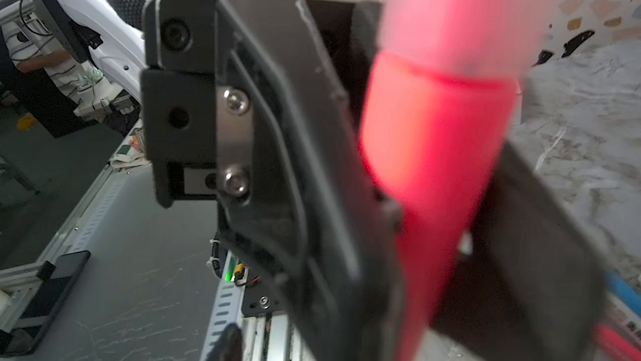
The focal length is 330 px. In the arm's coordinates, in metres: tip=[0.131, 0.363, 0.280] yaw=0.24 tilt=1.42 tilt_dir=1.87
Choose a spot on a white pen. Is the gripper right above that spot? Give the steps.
White pen: pixel (639, 332)
Going straight down, the gripper lands: below the image
Gap right in the image ≈ 0.199 m
Gap up in the image ≈ 0.089 m
Image right, in the arm's axes = (cos(yaw), sin(yaw)) = (cos(0.24), sin(0.24)) = (0.971, 0.238)
Image up, in the arm's axes = (-sin(yaw), cos(yaw)) = (-0.238, 0.971)
Move = gap right × image right + gap up × image up = 0.199 × (0.971, 0.238) + 0.089 × (-0.238, 0.971) = (0.172, 0.134) m
Target = tip + move = (0.131, 0.363) + (0.172, 0.134) = (0.303, 0.497) m
Length of the move = √(0.172² + 0.134²) = 0.218 m
Lined up (within 0.02 m)? 0.218 ≥ 0.02, so no
